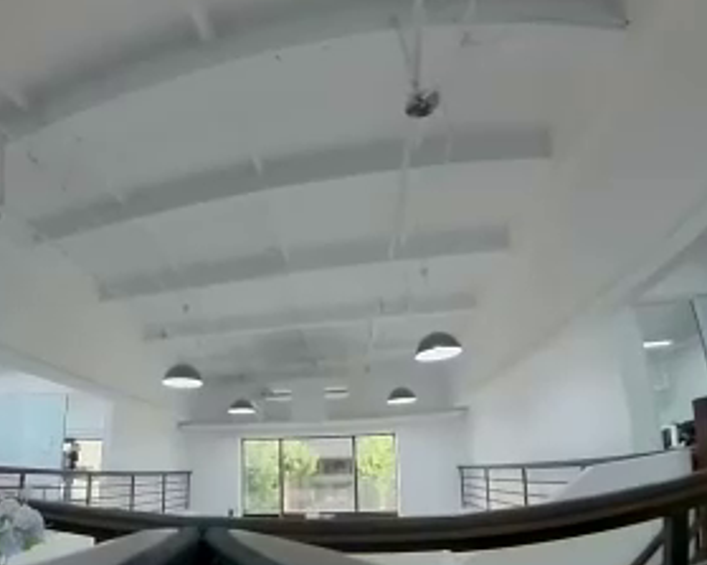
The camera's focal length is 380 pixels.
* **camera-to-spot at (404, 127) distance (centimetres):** 328
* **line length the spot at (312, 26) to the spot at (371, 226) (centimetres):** 240
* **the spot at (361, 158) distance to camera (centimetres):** 345
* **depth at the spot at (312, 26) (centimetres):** 221
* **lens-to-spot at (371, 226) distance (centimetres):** 438
